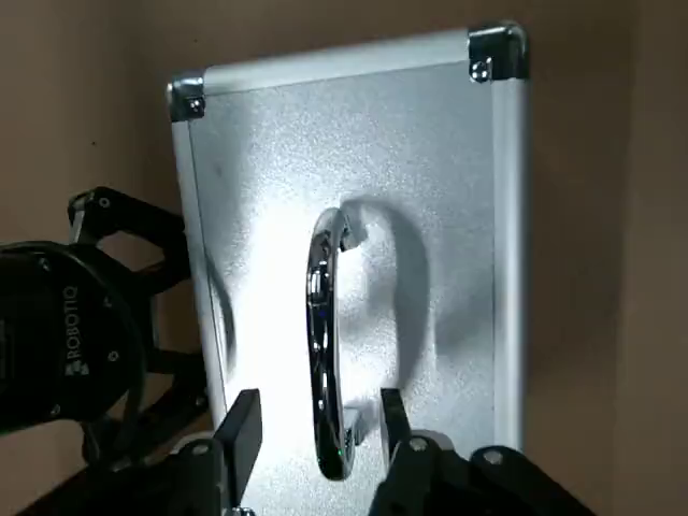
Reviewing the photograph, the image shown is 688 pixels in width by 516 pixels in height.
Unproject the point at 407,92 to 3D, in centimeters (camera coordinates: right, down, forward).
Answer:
(2.5, -6.6, 16.3)

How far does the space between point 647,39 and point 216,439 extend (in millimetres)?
339

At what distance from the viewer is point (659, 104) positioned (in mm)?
275

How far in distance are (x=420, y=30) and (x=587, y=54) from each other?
114 millimetres

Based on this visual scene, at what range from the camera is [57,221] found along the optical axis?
1.344 ft

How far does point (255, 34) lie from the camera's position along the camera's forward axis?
32.9 centimetres

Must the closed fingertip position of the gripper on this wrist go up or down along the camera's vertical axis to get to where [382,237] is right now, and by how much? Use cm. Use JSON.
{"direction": "up", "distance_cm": 6.4}

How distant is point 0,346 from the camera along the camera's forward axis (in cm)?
16.3

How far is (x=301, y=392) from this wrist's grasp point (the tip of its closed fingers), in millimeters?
48

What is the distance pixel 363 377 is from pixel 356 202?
0.081 metres

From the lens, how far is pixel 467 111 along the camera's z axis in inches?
6.28

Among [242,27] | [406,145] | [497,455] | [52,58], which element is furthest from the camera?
[52,58]

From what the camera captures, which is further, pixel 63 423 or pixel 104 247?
pixel 63 423

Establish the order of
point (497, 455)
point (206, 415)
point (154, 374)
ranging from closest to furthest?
point (497, 455), point (154, 374), point (206, 415)

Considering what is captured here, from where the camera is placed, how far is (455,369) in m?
0.183

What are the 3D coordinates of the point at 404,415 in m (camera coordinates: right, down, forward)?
(0.018, 0.048, 0.127)

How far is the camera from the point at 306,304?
0.472ft

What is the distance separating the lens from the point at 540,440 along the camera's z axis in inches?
13.34

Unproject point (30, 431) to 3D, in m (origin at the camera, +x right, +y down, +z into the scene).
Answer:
(-0.362, 0.198, 0.475)

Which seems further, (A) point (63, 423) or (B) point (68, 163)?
(A) point (63, 423)

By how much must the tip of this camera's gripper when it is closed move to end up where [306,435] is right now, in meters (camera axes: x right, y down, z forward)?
(-0.011, 0.033, 0.050)

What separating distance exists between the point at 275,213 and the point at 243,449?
0.098 meters

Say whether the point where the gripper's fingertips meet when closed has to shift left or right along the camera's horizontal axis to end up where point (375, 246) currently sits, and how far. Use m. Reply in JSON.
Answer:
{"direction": "right", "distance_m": 0.021}

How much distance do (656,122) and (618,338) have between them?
155mm

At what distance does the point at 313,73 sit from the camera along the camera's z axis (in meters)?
0.170

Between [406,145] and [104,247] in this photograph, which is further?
[104,247]

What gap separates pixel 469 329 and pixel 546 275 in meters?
0.168
